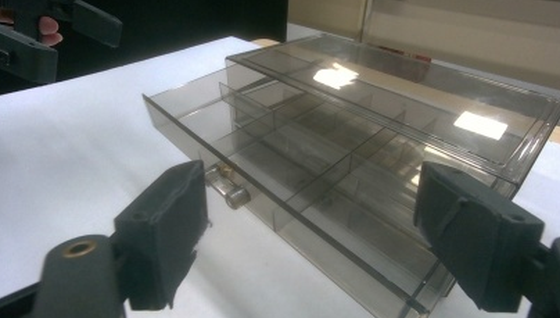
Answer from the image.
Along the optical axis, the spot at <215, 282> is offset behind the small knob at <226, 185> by 41 mm.
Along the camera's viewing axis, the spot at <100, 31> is 270 mm out.
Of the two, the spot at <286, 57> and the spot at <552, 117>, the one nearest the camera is the spot at <552, 117>.
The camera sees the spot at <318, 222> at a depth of 254 mm.
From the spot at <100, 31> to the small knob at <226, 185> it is 209 mm.
